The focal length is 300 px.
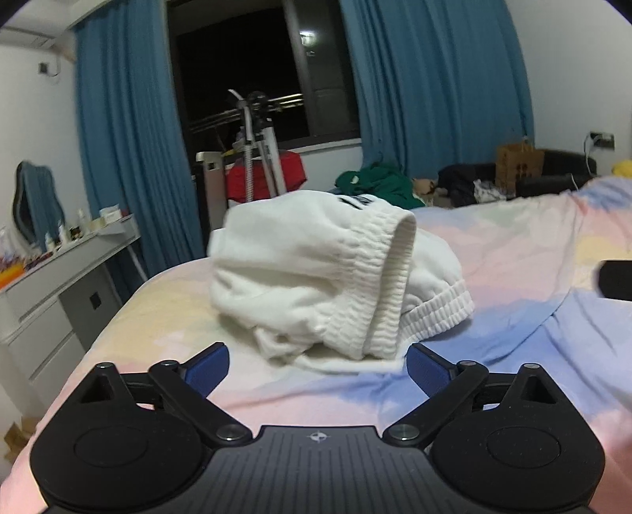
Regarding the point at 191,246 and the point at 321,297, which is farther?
the point at 191,246

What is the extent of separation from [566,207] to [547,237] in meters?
0.239

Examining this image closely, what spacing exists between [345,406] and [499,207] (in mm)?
680

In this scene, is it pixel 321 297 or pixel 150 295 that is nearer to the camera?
pixel 321 297

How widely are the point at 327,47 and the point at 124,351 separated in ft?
6.507

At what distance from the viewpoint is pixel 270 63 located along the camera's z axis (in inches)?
62.64

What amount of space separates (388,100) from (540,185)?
978 millimetres

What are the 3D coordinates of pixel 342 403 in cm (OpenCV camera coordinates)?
(2.1, 12.2, 26.3)

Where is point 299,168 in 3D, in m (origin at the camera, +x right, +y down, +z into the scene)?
(-0.104, -0.526, 1.392)

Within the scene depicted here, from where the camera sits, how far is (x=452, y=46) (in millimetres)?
1336

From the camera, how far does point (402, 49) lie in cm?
135.2

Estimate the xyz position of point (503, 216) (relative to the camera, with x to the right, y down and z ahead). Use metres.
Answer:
(0.455, -0.146, 0.623)

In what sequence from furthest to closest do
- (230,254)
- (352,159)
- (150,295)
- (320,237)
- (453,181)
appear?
(352,159), (453,181), (150,295), (230,254), (320,237)

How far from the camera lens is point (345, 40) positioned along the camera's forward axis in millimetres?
1481

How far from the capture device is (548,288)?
14.22 inches

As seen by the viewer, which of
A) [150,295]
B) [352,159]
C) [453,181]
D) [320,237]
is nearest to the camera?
[320,237]

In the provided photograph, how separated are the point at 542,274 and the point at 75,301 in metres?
2.120

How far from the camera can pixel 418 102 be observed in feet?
4.933

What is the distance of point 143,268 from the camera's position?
5.756 ft

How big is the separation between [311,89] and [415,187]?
91.3 centimetres

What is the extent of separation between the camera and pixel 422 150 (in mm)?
1627

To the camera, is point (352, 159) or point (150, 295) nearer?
point (150, 295)

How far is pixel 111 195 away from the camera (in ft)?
5.181
